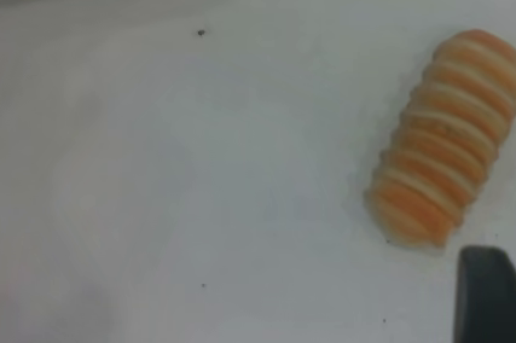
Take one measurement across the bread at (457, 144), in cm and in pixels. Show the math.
Physical size ≈ 6.1 cm
Opposite edges: (399, 116), (493, 161)
Size in pixels = sqrt((493 - 399)^2 + (161 - 116)^2) = 104 px
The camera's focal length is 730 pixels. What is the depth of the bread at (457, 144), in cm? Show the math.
Distance = focal length * physical size / size in pixels = 730 * 6.1 / 104 = 42.8 cm
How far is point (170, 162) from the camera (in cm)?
45.6
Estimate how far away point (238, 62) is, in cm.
48.9
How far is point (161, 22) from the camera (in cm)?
50.0
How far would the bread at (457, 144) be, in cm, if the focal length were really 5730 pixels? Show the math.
Distance = focal length * physical size / size in pixels = 5730 * 6.1 / 104 = 336.1 cm
